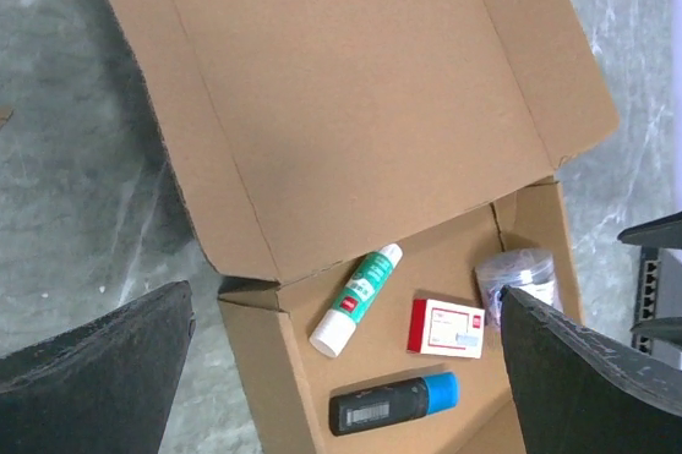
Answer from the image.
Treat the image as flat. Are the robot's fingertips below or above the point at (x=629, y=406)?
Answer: Above
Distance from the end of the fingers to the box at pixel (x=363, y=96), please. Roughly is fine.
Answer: Approximately 0.17 m
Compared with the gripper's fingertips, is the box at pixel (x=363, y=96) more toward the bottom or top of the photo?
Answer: Top
